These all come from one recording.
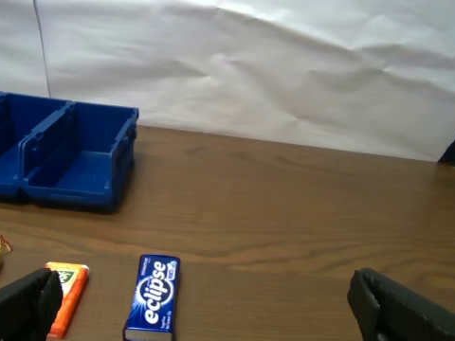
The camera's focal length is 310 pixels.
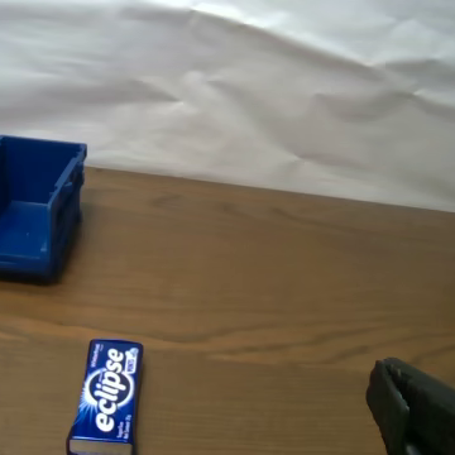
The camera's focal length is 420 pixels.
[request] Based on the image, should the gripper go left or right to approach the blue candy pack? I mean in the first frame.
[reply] left
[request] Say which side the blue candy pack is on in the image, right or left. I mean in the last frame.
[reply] left
